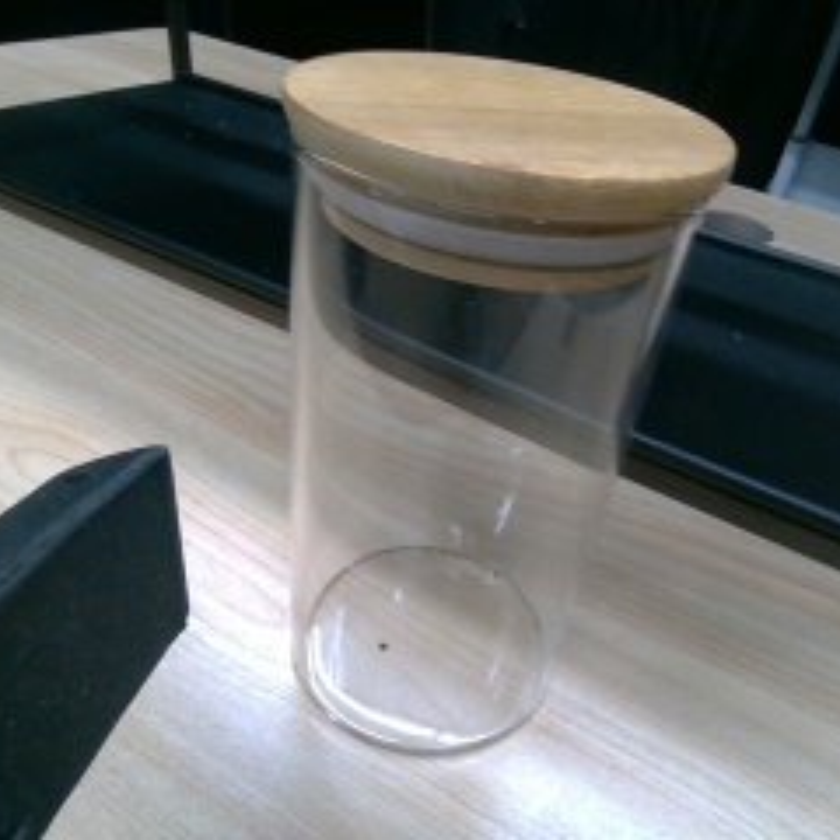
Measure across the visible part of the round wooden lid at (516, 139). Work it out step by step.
Physical size ≈ 6.0 cm
Endpoints: (285, 106), (728, 170)
Size in the image = √((728 − 285)² + (170 − 106)²) = 448 px
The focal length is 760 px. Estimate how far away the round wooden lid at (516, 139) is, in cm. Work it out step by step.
Depth = focal length × physical size ÷ size in the image = 760 × 6.0 ÷ 448 = 10.2 cm
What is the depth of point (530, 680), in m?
0.160
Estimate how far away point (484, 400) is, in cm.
11.2
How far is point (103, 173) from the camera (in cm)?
36.4
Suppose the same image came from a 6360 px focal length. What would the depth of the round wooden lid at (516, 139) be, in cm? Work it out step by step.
Depth = focal length × physical size ÷ size in the image = 6360 × 6.0 ÷ 448 = 85.2 cm
